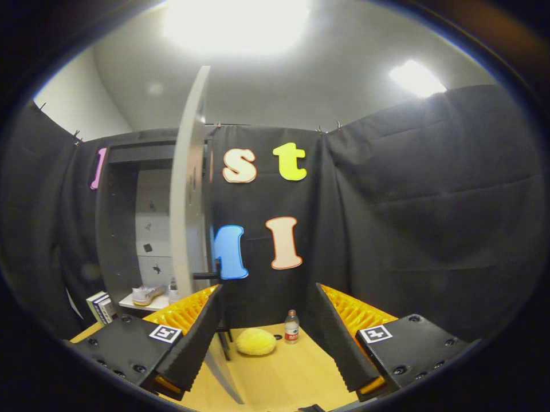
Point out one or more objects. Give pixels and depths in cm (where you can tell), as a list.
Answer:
- counter [298,372]
- shoe [148,294]: 44.0 cm
- yellow cloth [256,341]: 45.6 cm
- bottle [291,327]: 59.7 cm
- cabinet door [189,200]

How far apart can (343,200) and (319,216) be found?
0.513ft

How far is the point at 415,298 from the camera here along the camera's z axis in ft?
1.690

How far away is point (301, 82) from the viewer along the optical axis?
3.555ft

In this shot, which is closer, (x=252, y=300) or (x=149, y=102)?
(x=252, y=300)

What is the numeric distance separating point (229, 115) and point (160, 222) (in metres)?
0.875

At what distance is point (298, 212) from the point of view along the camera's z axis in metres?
0.967

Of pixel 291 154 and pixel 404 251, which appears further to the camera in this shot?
pixel 291 154

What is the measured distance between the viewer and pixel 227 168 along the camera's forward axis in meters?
0.934

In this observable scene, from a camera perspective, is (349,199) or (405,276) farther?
(349,199)

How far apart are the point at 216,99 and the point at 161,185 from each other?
79.5cm

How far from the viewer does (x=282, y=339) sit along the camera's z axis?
0.621 m

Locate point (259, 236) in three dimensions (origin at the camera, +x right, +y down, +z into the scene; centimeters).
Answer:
(-7.6, 16.6, 89.2)

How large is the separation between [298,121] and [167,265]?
1273 mm

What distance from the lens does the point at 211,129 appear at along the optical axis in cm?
96.2

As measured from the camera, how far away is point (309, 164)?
1045 millimetres

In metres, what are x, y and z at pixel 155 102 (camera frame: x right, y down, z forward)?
(-0.980, -0.999, 1.080)

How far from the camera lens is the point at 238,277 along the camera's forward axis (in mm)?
812
